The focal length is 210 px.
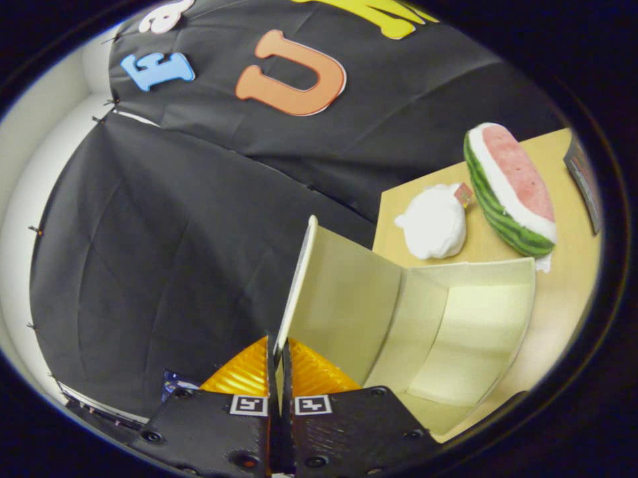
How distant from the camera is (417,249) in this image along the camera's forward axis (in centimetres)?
41.9

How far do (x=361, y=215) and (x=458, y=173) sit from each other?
55.6cm

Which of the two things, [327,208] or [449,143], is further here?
[327,208]

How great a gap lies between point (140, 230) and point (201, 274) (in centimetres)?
35.7

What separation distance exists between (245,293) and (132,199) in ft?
2.29

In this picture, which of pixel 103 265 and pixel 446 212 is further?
pixel 103 265

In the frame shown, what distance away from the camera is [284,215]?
2.873ft

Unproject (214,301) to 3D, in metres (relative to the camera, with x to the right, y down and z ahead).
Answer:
(-0.423, 0.302, 0.778)

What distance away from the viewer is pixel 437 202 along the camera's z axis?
14.87 inches

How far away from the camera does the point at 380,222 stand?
0.73 metres

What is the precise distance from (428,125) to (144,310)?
130.8 cm

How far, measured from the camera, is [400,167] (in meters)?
0.67

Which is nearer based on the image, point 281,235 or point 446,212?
point 446,212

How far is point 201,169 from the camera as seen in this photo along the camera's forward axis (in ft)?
2.45

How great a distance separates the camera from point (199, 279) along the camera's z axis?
75.9 cm

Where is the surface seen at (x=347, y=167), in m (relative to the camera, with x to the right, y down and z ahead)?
(0.114, -0.301, 0.749)

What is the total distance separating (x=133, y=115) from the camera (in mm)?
582

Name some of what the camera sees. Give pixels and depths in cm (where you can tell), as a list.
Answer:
- storage box [452,325]
- tabletop [565,292]
- white plush toy [434,222]: 37.6 cm
- plush watermelon slice [509,189]
